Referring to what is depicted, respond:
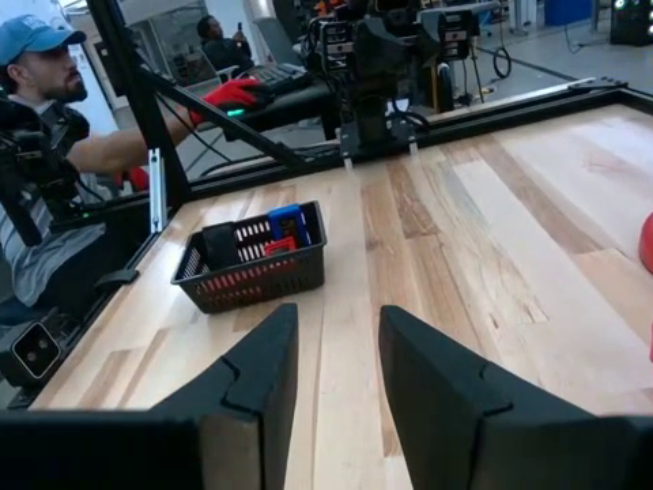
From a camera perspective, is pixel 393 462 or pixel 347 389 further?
pixel 347 389

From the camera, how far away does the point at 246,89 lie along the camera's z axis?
109.0 centimetres

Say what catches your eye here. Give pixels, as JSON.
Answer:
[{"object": "blue cap", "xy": [29, 37]}]

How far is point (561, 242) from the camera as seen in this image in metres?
0.419

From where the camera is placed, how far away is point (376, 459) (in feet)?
0.871

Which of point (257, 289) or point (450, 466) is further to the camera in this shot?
point (257, 289)

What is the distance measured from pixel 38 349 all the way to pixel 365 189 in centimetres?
44.4

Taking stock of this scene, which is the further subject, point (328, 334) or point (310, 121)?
point (310, 121)

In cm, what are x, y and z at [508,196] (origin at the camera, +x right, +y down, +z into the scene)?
(20.7, -5.5, 52.1)

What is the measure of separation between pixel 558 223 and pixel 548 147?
21.6 centimetres

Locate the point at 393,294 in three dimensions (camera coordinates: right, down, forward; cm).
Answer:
(6.0, 4.5, 40.8)

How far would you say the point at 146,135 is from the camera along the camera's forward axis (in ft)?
2.384

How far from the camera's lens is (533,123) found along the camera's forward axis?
27.89 inches

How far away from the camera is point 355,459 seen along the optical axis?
269 millimetres

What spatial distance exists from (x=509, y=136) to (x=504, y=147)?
0.039m

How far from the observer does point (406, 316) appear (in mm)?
98

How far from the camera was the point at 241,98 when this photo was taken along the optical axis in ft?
3.531

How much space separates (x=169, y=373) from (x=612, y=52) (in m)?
5.385
